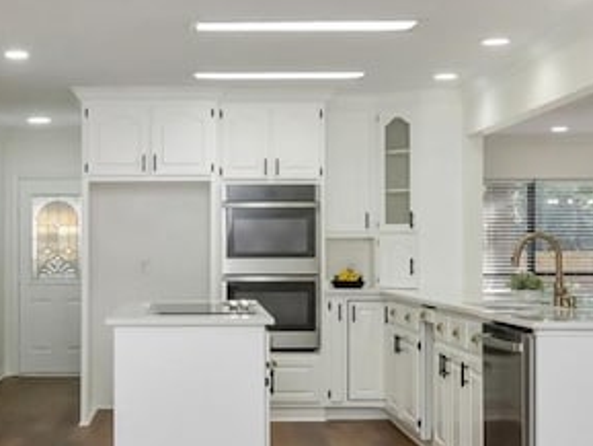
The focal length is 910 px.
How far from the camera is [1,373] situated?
8548mm

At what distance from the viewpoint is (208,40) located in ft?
16.4

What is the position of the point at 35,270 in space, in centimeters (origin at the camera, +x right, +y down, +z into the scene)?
(-255, 46, 871)

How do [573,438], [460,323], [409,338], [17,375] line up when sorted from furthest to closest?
[17,375] → [409,338] → [460,323] → [573,438]

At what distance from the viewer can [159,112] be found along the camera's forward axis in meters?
6.54

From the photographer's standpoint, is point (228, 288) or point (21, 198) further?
point (21, 198)

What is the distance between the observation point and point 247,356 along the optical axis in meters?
4.23

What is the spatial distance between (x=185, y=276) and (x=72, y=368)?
231 cm

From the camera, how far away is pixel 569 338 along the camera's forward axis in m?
3.89

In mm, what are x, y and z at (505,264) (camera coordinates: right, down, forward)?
(2088, 423, 9537)

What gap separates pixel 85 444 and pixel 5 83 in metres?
2.52

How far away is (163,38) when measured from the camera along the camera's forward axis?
4.94 meters

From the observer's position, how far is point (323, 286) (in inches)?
267

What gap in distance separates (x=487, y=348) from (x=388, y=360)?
8.00 ft

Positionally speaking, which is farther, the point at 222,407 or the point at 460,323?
the point at 460,323

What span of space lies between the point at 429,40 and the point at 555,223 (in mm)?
4885

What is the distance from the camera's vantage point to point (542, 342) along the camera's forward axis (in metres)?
3.87

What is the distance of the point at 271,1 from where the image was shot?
14.1ft

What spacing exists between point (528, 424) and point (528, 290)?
275cm

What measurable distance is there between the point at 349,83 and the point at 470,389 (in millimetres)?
2624

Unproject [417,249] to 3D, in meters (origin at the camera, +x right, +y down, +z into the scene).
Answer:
(0.91, 0.21, 7.10)

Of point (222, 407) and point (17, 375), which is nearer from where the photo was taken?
point (222, 407)

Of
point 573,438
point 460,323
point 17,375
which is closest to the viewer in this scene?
point 573,438
